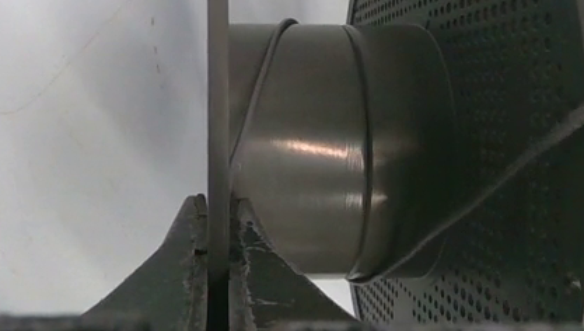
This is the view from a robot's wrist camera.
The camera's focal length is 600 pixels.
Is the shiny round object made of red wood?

No, it looks like silvery metal.

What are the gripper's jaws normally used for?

They are used for grasping and holding objects.

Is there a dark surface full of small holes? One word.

Yes

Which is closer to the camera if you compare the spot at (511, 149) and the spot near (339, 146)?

The spot at (511, 149)

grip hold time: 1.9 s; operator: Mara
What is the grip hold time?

The grip hold time is 1.9 s.

